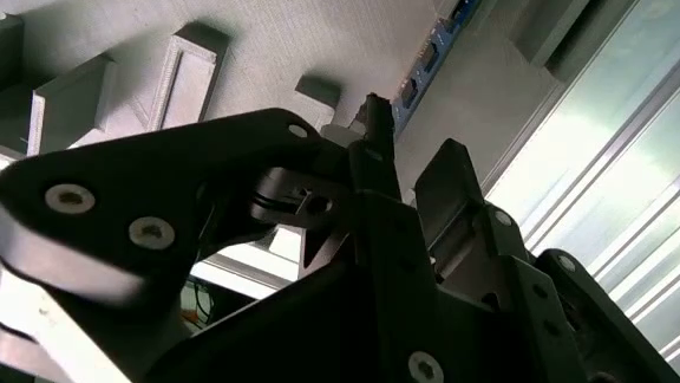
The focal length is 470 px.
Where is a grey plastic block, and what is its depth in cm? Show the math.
Position in the image: (197, 46)
Opposite edges: (162, 74), (213, 87)
Size in pixels = sqrt((213 - 162)^2 + (87 - 74)^2) = 53 px
True size: about 1.9 cm
Depth = focal length * true size / size in pixels = 470 * 1.9 / 53 = 16.8 cm
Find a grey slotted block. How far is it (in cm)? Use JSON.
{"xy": [64, 105], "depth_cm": 16.4}
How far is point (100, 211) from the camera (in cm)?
7.1
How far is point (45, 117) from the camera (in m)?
0.156
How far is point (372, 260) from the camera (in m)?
0.082
